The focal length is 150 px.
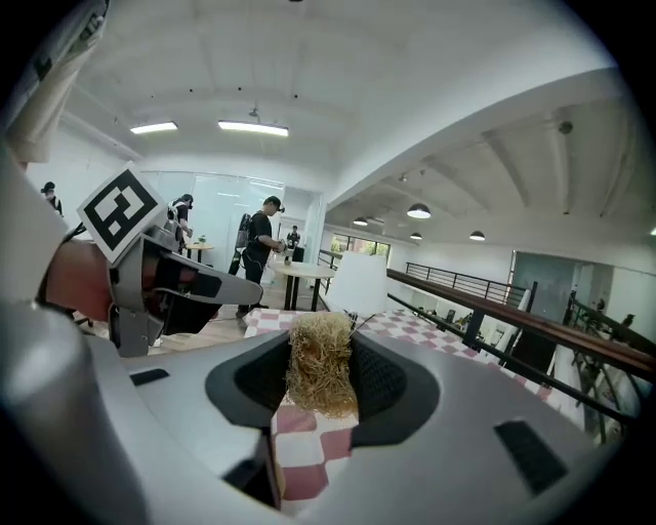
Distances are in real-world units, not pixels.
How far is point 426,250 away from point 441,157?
4645 mm

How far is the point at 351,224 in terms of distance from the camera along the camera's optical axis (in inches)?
230.11

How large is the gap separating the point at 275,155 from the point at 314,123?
1.128 meters

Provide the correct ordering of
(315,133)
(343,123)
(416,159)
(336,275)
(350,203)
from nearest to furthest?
(336,275)
(416,159)
(343,123)
(315,133)
(350,203)

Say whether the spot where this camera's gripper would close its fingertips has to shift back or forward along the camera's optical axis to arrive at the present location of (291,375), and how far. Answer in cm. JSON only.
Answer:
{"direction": "back", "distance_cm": 2.3}

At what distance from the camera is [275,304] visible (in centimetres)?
254.3

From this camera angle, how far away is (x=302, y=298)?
294.8 centimetres

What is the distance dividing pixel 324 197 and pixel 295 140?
4.925 feet

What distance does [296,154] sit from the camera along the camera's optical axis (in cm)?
318.6

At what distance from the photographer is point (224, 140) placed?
2714 mm

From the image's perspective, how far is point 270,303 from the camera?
2.537m

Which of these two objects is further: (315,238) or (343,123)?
(315,238)

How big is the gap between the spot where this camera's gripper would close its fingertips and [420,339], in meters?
0.787

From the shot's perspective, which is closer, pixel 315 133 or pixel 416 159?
pixel 416 159

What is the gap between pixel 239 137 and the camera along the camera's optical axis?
2.781m

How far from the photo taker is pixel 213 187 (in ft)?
9.667

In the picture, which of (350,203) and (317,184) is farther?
(350,203)

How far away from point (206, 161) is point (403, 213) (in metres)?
6.838

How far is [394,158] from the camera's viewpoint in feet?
4.598

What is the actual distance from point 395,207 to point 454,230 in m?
2.532

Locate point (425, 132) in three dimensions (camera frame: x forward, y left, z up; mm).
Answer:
(959, -849, 1051)

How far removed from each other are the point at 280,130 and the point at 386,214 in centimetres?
507.1

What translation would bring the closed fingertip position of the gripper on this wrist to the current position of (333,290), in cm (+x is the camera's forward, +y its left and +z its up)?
(39.5, -3.4, -5.7)

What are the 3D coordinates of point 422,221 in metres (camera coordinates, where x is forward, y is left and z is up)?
(6.002, -4.235, 1.533)

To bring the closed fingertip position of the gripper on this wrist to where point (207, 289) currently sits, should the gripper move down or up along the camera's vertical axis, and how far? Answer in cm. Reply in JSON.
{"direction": "up", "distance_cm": 2.4}

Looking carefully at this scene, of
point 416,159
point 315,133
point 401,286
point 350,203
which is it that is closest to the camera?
point 416,159

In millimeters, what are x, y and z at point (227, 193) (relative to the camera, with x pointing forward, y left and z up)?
(3067, 2253, 1470)
